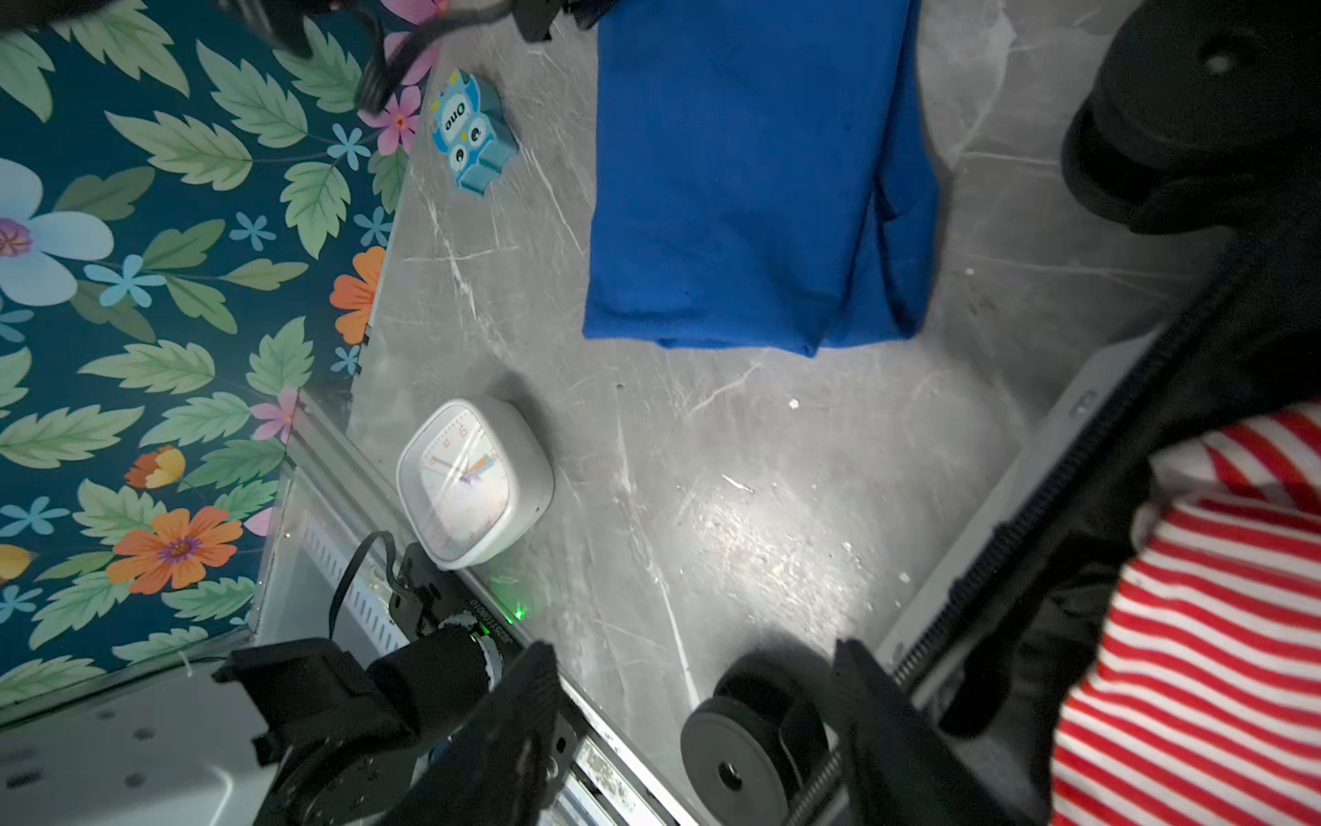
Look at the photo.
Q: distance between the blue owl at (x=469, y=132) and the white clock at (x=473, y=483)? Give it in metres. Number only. 0.222
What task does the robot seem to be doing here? Packing clothes into a suitcase
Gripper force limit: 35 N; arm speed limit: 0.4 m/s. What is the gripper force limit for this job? 35 N
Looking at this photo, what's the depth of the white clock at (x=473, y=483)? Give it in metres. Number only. 0.302
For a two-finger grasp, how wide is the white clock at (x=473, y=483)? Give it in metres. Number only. 0.100
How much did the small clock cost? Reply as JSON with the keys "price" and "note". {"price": null, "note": "The price can't be told from the photo."}
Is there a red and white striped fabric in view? Yes, there is a red and white striped fabric on the right side.
